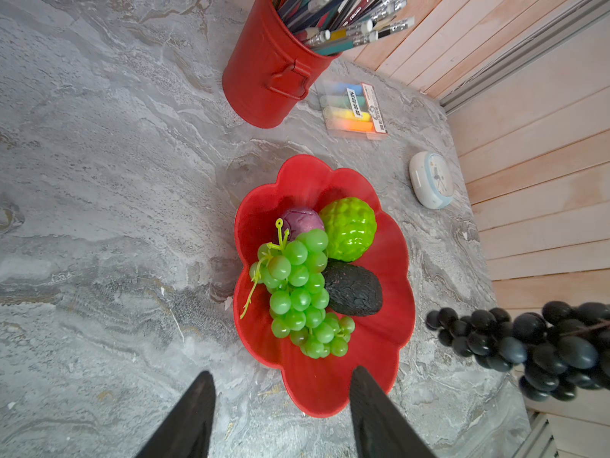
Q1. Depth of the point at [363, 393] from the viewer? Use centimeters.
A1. Roughly 8.0 centimeters.

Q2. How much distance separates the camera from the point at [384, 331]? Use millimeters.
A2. Roughly 326 millimeters.

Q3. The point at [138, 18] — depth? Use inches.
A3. Roughly 10.5 inches.

